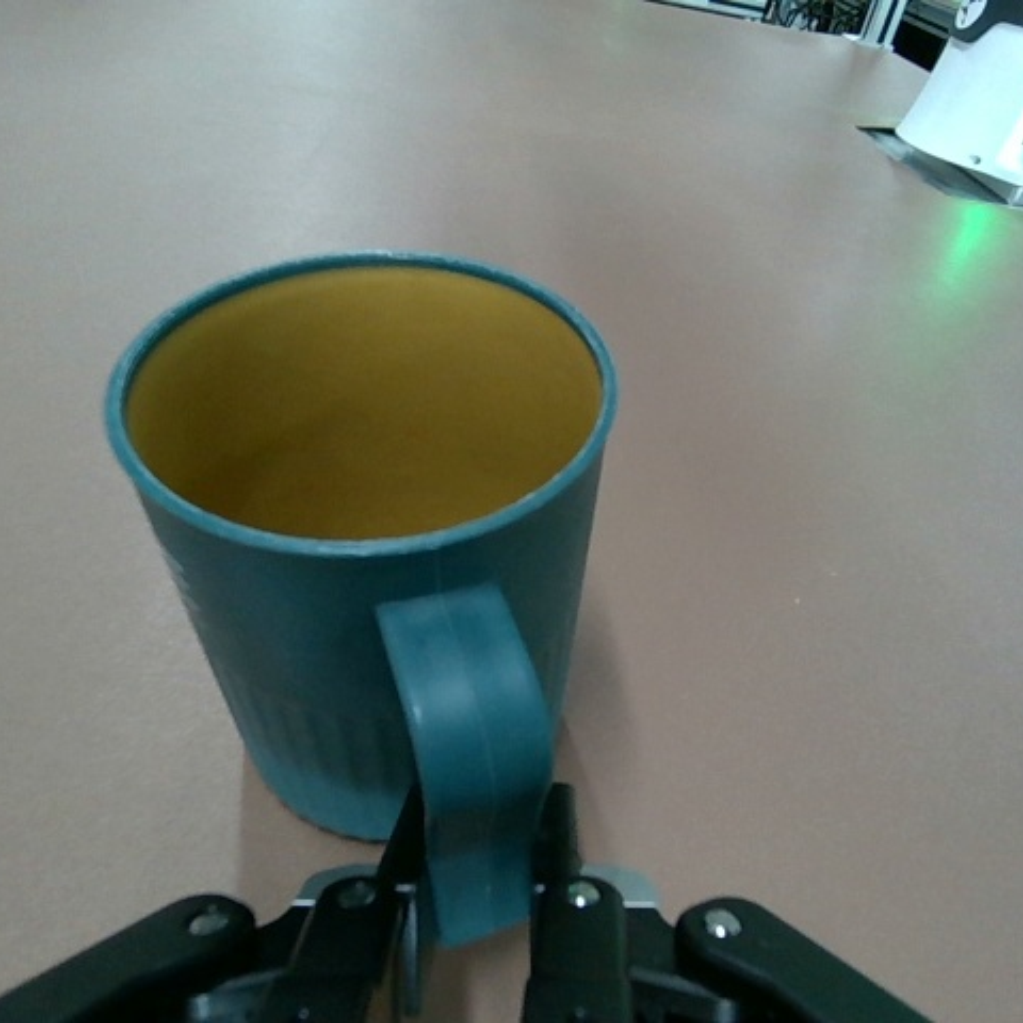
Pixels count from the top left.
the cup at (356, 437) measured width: 6.6 cm
